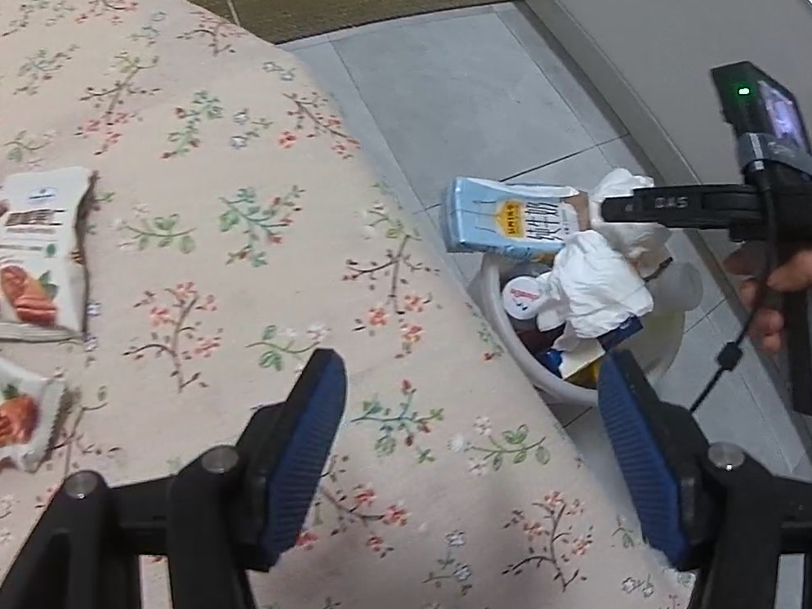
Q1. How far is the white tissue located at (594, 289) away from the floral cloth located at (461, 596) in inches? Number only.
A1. 8.0

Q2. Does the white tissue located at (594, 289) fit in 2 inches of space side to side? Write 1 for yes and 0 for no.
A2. 0

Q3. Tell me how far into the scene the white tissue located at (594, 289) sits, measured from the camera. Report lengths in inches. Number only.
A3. 12.6

